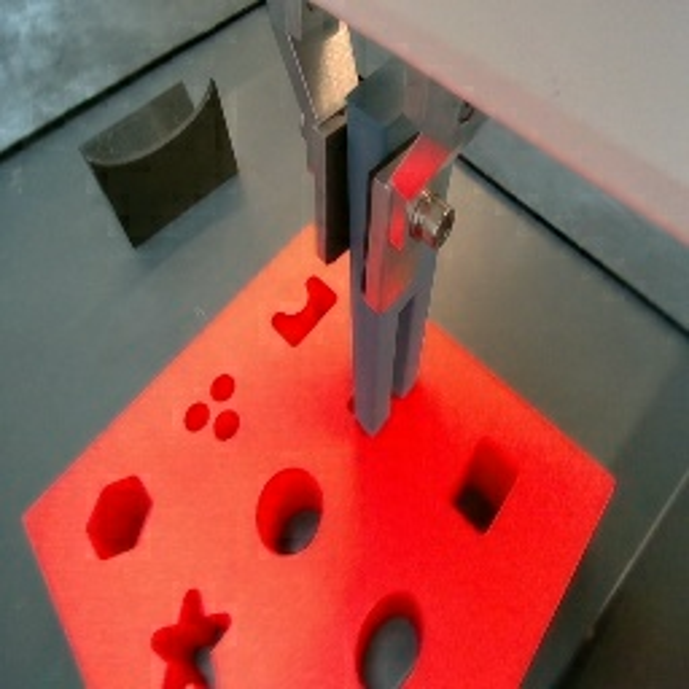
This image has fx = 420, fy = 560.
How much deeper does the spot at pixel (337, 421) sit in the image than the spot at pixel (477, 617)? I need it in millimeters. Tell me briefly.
51 mm farther.
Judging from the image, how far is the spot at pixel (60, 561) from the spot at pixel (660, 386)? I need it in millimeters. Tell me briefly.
Roughly 377 mm in a straight line.
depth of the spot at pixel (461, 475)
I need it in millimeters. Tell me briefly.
Depth: 228 mm.
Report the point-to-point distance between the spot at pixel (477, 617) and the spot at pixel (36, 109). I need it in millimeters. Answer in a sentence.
It's about 604 mm.
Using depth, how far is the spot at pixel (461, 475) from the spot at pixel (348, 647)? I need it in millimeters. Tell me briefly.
~88 mm
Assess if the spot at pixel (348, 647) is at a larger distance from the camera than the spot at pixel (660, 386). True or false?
false
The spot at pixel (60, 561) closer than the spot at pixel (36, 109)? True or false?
true
